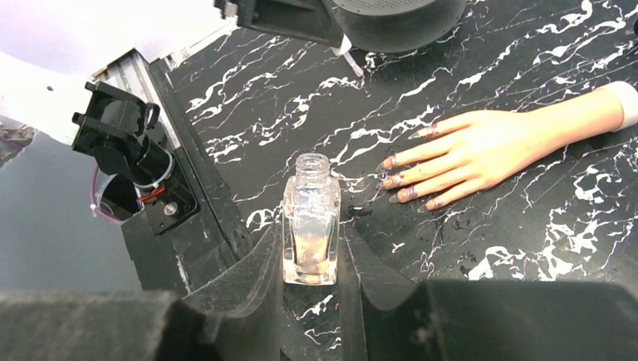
- nearest to cam (the spot at (632, 39)|the spot at (129, 4)): The spot at (632, 39).
- the spot at (392, 162) or the spot at (439, 68) farther away: The spot at (439, 68).
- measured depth of the spot at (227, 305): 0.071 m.
- camera range to the spot at (564, 171): 0.379 m.
- depth of the spot at (80, 272): 0.486 m.
